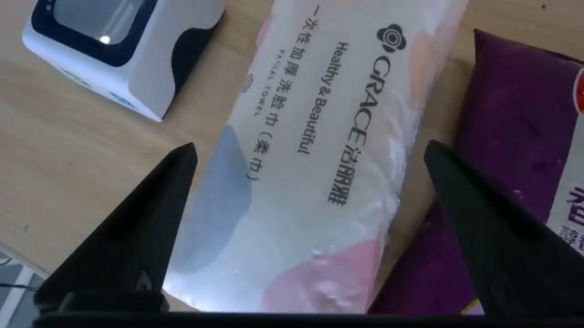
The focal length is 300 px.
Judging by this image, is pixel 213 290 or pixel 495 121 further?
pixel 495 121

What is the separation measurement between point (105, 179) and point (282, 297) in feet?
0.634

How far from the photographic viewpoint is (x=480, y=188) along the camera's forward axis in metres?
0.092

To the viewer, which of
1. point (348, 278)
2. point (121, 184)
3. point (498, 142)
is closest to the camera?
point (348, 278)

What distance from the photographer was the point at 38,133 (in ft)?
0.853

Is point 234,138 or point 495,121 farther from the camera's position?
point 495,121

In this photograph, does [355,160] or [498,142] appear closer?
[355,160]

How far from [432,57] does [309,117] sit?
0.077 meters

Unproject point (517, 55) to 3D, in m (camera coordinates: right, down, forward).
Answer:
(0.155, -0.073, 0.204)

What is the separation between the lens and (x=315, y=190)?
135mm

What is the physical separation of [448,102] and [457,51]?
4.6 cm

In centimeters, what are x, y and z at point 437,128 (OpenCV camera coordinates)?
(11.3, -2.6, 23.2)

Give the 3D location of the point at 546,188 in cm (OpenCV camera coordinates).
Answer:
(14.2, 1.4, 16.7)

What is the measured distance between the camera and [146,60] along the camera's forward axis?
0.664ft

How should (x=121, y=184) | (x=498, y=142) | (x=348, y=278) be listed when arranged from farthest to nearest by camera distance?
(x=121, y=184), (x=498, y=142), (x=348, y=278)

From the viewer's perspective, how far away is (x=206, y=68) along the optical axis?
25.7cm

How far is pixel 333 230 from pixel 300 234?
0.047 ft

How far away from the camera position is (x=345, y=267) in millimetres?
131

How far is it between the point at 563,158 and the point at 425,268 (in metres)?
0.100

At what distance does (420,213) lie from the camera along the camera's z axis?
219mm

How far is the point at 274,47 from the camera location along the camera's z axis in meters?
0.152

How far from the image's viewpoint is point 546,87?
187 mm

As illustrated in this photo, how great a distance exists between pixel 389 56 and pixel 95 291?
14.5 cm
